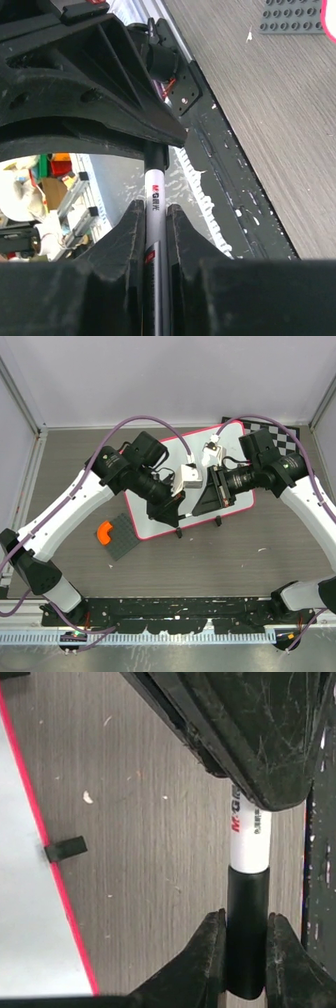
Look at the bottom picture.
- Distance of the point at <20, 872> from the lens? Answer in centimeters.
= 35.0
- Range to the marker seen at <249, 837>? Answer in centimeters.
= 11.1
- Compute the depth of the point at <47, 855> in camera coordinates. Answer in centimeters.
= 35.9
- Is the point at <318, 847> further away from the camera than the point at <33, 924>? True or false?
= true
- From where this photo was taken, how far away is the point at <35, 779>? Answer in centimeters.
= 39.4
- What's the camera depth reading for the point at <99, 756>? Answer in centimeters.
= 39.8
